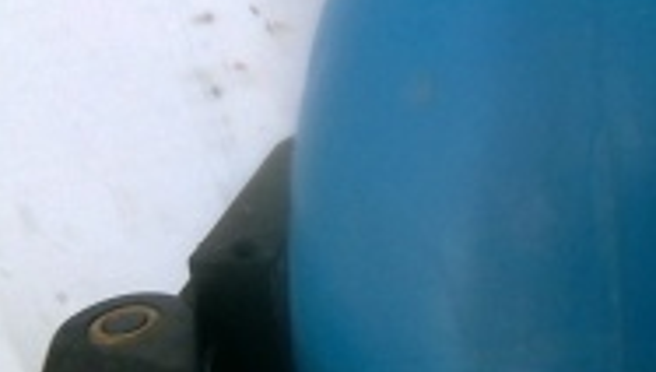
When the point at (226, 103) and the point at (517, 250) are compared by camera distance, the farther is the point at (226, 103).
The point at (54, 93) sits 36.8cm from the camera.
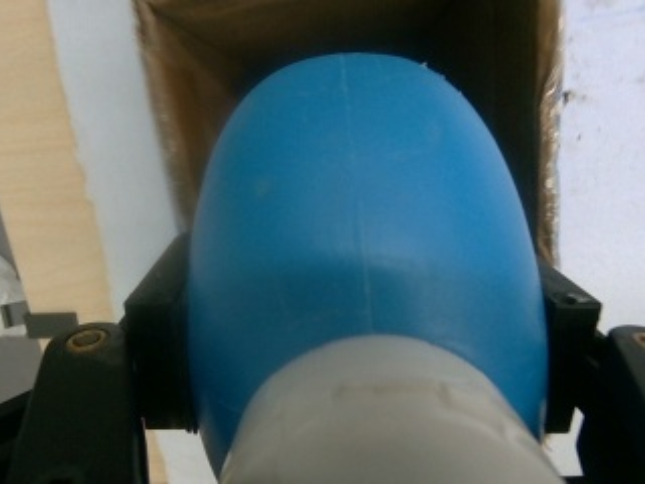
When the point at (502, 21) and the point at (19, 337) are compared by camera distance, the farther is the point at (19, 337).
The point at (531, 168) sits 11.8cm from the camera.
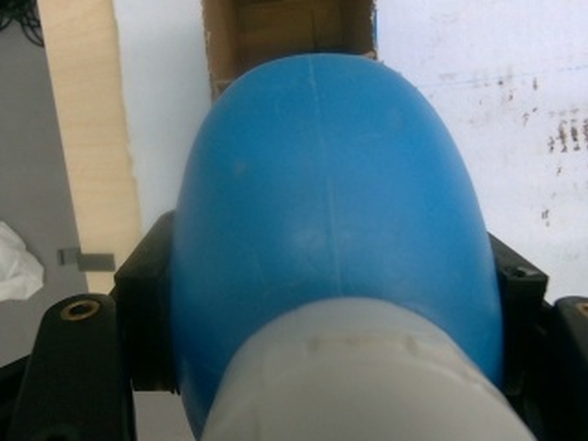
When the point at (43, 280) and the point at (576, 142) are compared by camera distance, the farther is the point at (43, 280).
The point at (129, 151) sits 40.9cm from the camera.
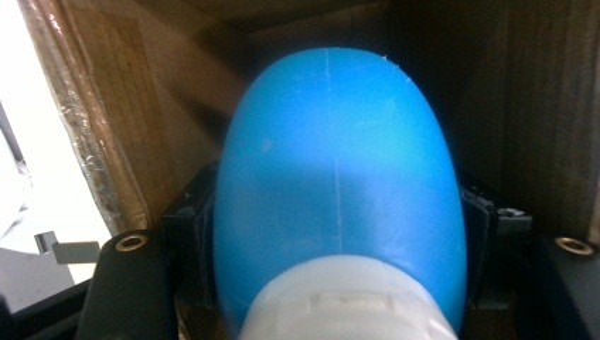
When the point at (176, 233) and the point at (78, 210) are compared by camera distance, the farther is the point at (78, 210).
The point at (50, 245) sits 29.9cm from the camera.
